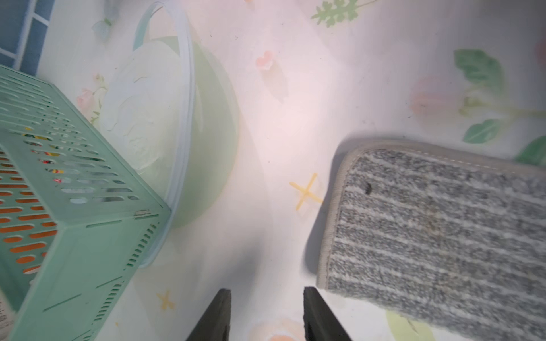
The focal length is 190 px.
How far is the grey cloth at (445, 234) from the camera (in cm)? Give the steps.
Actual size: about 11.2 cm
Edge pixels: (427, 322), (462, 152)
Size in pixels = sqrt((462 - 427)^2 + (322 - 152)^2) = 174 px
Depth = focal length * actual size / size in pixels = 190 * 11.2 / 174 = 12.2 cm
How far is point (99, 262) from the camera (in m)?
0.156
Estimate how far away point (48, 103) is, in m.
0.226
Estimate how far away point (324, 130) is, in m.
0.156
